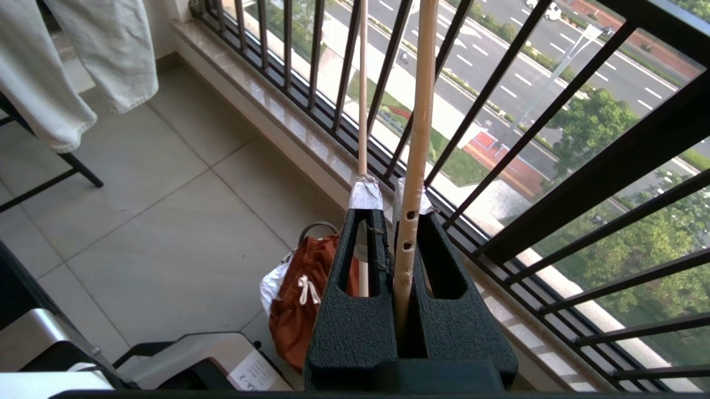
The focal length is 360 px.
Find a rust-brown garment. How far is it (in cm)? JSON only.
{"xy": [292, 320], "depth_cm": 89.3}
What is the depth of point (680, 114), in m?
0.546
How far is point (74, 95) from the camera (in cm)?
89.5
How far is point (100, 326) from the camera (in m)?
1.166
